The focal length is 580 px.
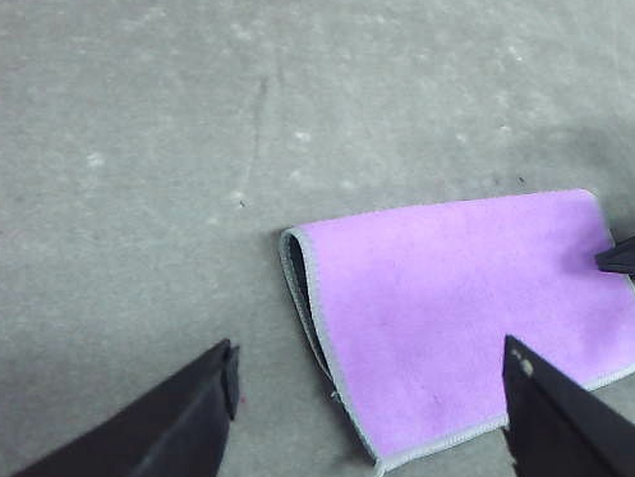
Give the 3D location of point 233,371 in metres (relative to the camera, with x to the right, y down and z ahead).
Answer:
(-0.017, 0.027, 0.123)

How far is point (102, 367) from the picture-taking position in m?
0.28

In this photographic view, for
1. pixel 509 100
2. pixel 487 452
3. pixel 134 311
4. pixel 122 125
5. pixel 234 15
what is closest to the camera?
pixel 134 311

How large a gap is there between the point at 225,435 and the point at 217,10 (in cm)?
36.2

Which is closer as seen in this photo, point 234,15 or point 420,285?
point 420,285

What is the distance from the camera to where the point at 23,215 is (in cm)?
30.3

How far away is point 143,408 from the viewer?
0.10 m

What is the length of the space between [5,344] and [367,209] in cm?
20.7

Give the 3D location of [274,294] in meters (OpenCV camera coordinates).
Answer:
(-0.024, 0.031, 0.325)

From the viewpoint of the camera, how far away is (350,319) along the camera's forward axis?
0.31m

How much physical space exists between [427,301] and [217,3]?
0.842ft

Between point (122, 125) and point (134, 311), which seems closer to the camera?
point (134, 311)

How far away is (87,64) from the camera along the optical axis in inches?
14.04

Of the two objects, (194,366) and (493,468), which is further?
(493,468)

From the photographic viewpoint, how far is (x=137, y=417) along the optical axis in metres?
0.10

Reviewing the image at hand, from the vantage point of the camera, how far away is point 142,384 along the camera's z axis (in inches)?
11.12

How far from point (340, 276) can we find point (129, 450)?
235 millimetres

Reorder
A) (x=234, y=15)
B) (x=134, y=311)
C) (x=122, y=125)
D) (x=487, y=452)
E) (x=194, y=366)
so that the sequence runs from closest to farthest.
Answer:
1. (x=194, y=366)
2. (x=134, y=311)
3. (x=487, y=452)
4. (x=122, y=125)
5. (x=234, y=15)

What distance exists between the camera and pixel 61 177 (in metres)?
0.32

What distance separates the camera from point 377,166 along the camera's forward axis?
0.39 meters

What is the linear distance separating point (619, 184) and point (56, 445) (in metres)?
0.44

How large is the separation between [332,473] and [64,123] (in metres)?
0.23

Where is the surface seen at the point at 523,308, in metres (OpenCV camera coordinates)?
(0.132, 0.045, 0.366)
